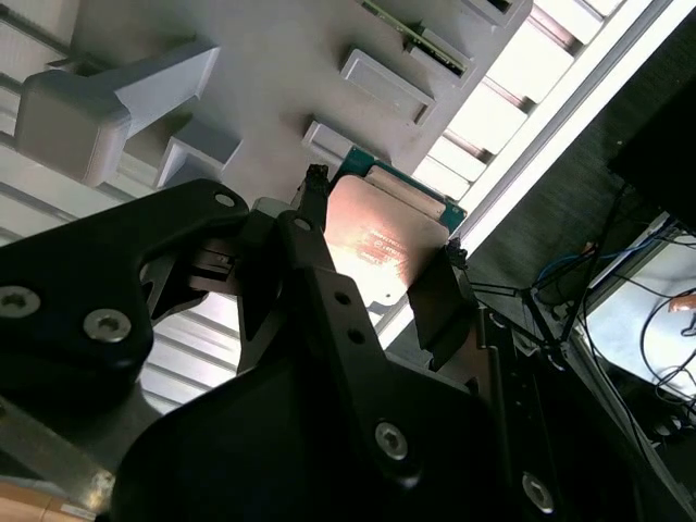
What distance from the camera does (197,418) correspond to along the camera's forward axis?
0.199 ft

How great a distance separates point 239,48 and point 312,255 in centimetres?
20.3

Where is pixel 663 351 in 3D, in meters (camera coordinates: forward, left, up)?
(1.343, -1.001, -0.292)

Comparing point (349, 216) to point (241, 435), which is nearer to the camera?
point (241, 435)

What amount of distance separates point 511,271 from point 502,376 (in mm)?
1358

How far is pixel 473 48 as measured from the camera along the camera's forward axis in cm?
24.6

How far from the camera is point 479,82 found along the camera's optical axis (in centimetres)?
25.7

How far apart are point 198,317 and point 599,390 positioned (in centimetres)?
105.5

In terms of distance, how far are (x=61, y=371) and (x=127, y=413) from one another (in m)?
0.011

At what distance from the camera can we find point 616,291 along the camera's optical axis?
3.987ft

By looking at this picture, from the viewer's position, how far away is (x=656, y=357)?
1357 millimetres

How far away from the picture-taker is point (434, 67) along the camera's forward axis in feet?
0.770

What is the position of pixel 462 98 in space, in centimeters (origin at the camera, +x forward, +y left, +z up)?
(26.2, -7.1, 9.8)

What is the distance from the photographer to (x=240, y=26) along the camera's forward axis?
244 millimetres

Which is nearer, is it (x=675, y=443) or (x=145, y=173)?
(x=145, y=173)

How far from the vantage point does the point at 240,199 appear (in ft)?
0.360

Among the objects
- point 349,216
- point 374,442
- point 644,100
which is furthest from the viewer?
point 644,100

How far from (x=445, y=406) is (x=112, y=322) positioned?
61 mm

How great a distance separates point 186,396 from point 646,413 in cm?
182.2

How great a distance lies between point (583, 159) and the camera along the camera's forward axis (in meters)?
1.146

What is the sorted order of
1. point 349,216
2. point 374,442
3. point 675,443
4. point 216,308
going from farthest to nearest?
point 675,443
point 216,308
point 349,216
point 374,442

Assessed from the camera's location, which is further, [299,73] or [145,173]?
[145,173]

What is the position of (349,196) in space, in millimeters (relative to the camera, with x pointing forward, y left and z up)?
(135, -1, 20)
